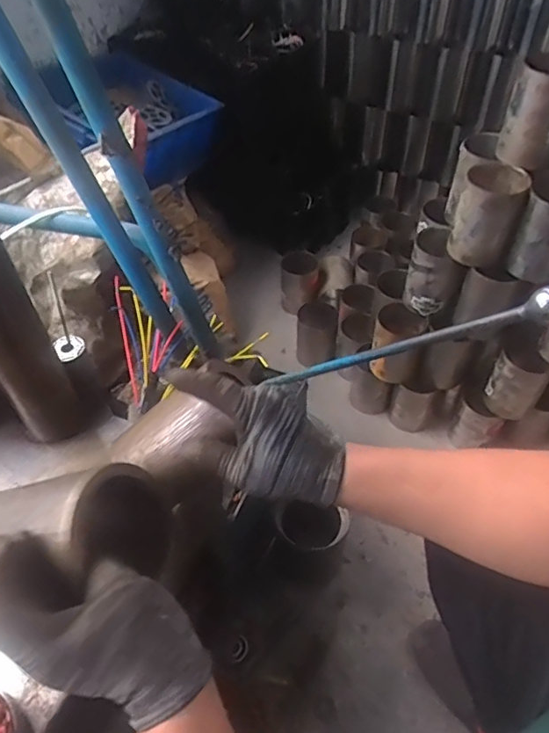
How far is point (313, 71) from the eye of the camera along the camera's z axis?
1.40 m

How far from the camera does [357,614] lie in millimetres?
901

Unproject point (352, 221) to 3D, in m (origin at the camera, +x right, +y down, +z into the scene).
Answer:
(0.228, -0.420, 1.593)

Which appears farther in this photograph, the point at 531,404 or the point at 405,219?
the point at 405,219

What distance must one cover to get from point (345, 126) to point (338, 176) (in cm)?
12.9

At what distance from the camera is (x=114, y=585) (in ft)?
1.11

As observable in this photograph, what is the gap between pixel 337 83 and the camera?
1.44 metres

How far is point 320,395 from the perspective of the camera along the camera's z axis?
3.760 ft

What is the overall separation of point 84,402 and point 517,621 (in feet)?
1.67

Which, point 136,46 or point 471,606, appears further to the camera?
point 136,46

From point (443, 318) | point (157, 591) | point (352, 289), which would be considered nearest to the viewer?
point (157, 591)

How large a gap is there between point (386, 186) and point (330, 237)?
20.7cm

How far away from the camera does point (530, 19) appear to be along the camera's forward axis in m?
1.20

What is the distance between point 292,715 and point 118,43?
1.49 m

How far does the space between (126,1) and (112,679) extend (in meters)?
1.56

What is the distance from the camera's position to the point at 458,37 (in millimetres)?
1277

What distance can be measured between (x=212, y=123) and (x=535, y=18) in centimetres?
74.9

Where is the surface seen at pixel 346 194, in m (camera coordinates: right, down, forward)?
(0.208, -0.494, 1.577)

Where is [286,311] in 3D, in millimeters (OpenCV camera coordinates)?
(32, -140, 1398)

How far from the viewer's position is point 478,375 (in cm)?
101.5

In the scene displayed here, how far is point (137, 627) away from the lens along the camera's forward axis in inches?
13.11

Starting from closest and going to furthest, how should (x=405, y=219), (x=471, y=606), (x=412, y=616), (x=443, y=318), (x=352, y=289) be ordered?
(x=471, y=606), (x=412, y=616), (x=443, y=318), (x=352, y=289), (x=405, y=219)
